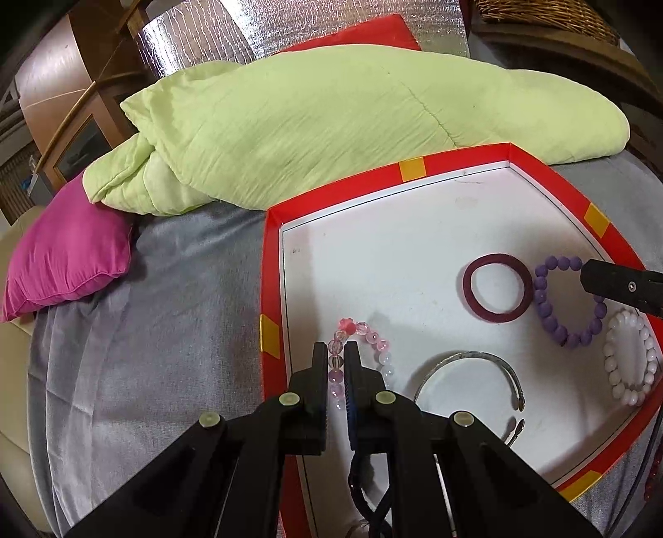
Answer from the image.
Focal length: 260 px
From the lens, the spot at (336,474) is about 11 cm away.
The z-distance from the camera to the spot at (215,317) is 21 cm.
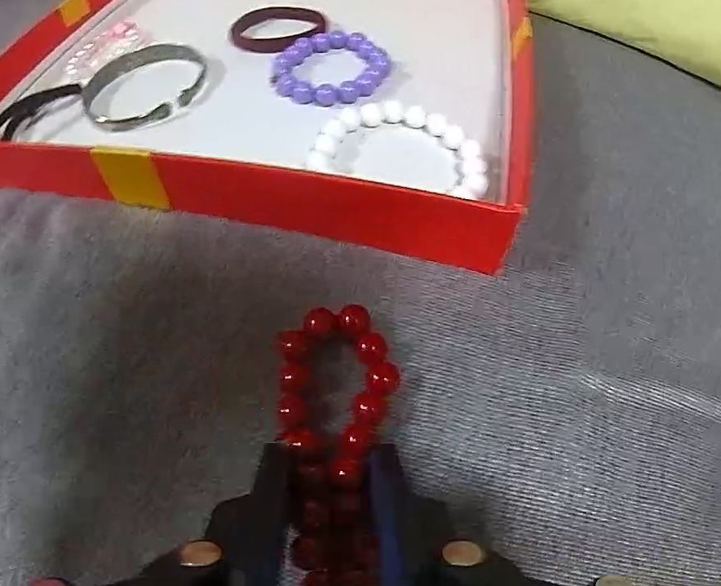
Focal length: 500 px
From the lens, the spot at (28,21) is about 29 cm away.
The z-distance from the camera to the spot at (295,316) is 15 cm.
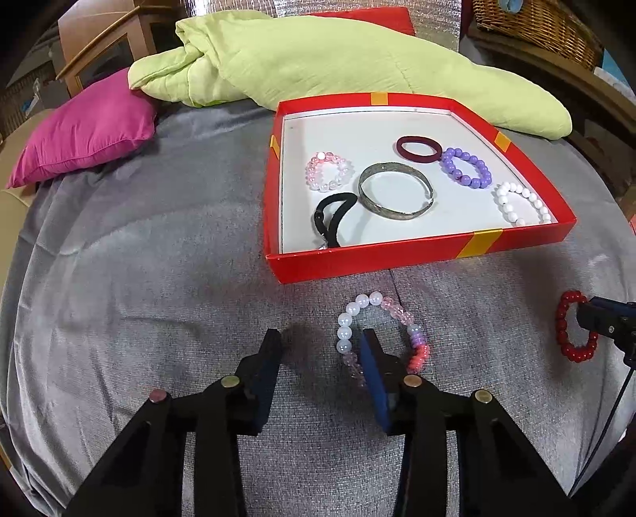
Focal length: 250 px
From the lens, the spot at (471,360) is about 11 cm away.
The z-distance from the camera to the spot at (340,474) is 9 cm.
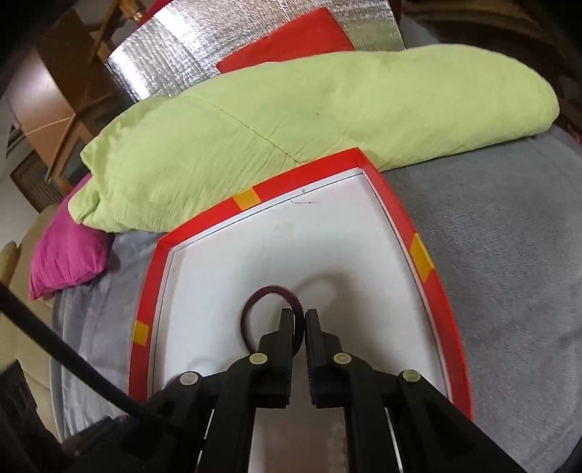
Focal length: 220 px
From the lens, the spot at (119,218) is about 25 cm away.
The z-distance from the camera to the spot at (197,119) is 19 cm.
